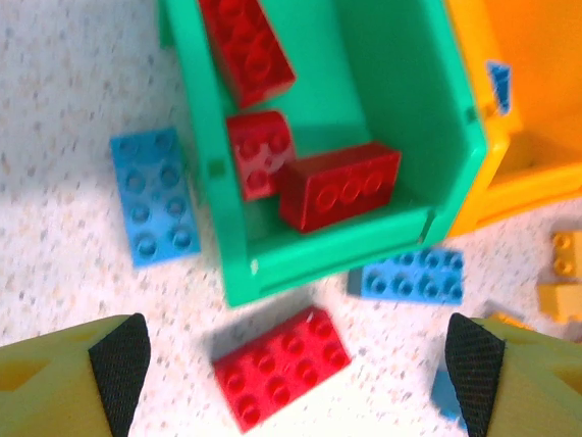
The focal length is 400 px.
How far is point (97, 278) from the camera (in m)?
0.193
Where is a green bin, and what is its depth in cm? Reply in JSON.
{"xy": [344, 248], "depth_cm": 18.8}
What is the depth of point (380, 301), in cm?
23.3
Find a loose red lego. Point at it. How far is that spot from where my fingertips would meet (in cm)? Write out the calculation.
Where the fingertips would meet: pixel (297, 337), depth ≈ 9.3 cm
Loose red lego: pixel (279, 368), depth ≈ 19.3 cm
Forward = object depth − fingertip depth = 19.3 − 9.3 = 10.0 cm
Right of the fingertips ≈ -0.7 cm
Down from the fingertips ≈ 5.2 cm
Straight-line distance = √(forward² + right² + down²) = √(10.0² + (-0.7)² + 5.2²) = 11.3 cm
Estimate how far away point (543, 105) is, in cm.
25.9
